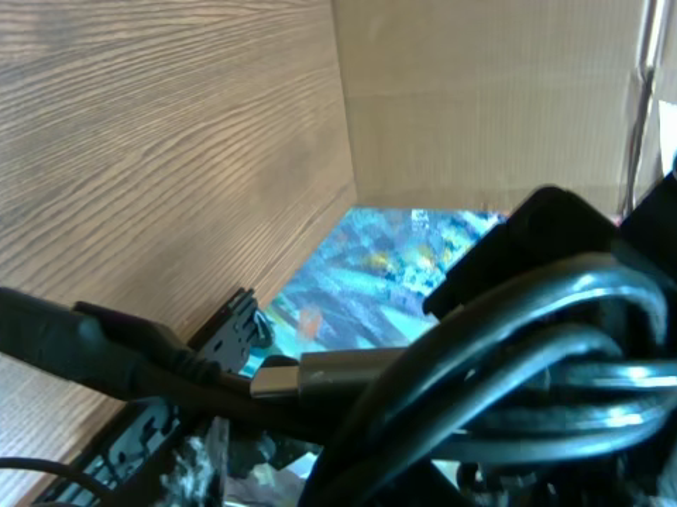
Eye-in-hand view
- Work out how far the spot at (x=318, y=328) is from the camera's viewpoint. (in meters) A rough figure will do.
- About 1.16 meters.
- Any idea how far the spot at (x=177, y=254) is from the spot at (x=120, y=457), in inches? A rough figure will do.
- Just about 8 inches.
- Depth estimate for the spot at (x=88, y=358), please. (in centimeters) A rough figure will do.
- Somewhere near 9 centimeters.
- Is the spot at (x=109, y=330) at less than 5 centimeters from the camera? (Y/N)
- N
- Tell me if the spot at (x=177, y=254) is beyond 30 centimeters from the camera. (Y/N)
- Y
